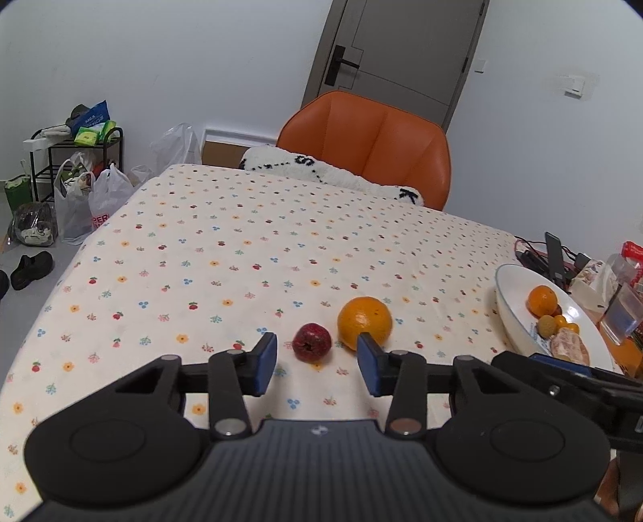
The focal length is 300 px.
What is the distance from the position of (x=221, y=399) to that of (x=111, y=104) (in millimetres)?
1894

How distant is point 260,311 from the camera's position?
215mm

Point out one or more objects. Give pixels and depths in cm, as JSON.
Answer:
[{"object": "small dark red fruit", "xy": [312, 348], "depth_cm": 18.3}, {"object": "orange chair", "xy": [368, 141], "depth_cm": 77.7}, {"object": "rack", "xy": [104, 153], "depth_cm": 117.6}]

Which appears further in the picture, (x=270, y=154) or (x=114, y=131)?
(x=114, y=131)

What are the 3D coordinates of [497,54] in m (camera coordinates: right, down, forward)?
(0.973, -1.171, 1.095)

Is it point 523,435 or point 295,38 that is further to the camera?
point 295,38

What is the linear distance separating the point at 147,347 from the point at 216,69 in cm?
159.8

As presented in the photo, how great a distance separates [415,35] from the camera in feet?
4.014

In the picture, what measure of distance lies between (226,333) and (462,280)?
28.0cm

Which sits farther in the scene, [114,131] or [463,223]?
[114,131]

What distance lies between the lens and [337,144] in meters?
0.780

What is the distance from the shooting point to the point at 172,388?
0.247ft

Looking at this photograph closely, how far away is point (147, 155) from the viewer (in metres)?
1.450

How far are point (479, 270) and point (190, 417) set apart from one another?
0.387 m

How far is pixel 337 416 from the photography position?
16.1 centimetres

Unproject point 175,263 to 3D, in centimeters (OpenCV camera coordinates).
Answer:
(-12.0, -0.4, 23.0)

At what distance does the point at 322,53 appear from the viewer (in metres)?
1.268

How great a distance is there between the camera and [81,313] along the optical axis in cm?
15.8
